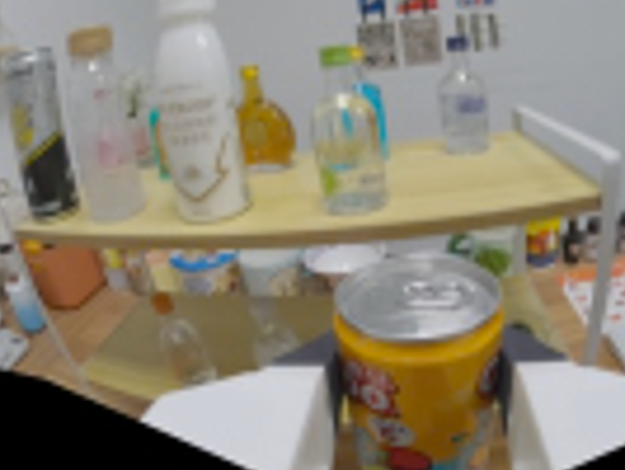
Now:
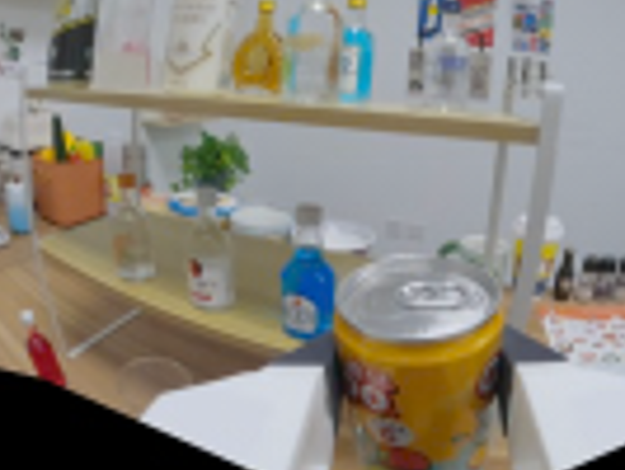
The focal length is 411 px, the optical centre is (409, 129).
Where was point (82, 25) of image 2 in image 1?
[50, 147]
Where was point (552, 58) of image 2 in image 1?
[498, 9]
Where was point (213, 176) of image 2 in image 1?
hidden
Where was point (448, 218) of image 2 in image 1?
hidden
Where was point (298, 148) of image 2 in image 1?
hidden
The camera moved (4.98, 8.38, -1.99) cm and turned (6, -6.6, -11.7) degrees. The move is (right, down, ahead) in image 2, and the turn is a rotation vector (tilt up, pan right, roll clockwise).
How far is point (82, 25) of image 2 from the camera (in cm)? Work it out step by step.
Match in image 1: (50, 147)
Lens distortion: too large to triangulate
Depth ≈ 28.7 cm
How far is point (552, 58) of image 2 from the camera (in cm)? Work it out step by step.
Match in image 1: (498, 9)
Lens distortion: too large to triangulate
Depth ≈ 199.0 cm
